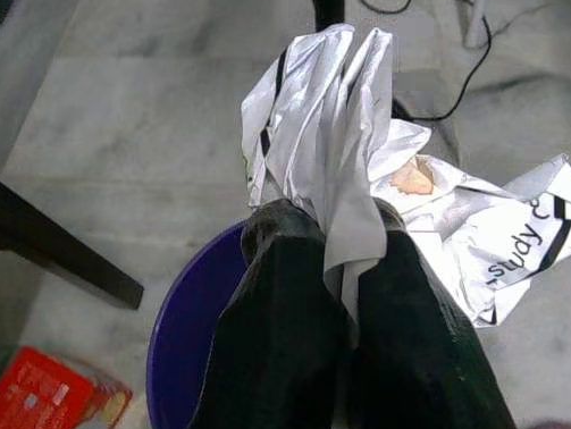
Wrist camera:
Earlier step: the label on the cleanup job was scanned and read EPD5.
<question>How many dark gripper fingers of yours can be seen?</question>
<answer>Two fingers</answer>
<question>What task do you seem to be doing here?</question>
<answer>I seem to be putting a crumpled white wrapper into a purple bin.</answer>
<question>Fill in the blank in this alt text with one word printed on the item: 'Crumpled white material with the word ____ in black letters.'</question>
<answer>study</answer>
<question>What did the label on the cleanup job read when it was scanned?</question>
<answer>The label on the cleanup job read EPD5.</answer>
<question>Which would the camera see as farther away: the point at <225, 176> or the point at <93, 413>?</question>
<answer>The point at <225, 176>, by depth.</answer>
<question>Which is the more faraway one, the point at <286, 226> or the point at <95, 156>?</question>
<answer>Looks like the point at <95, 156>.</answer>
